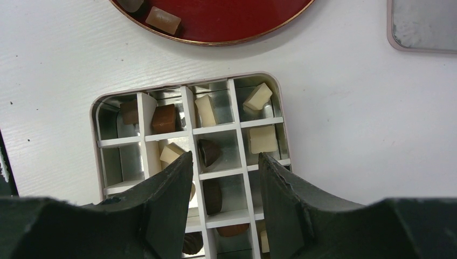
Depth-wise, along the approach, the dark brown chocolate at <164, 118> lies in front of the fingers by 7.9 cm.
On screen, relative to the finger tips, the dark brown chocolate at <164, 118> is higher.
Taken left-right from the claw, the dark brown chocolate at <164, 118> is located 6.3 cm left.
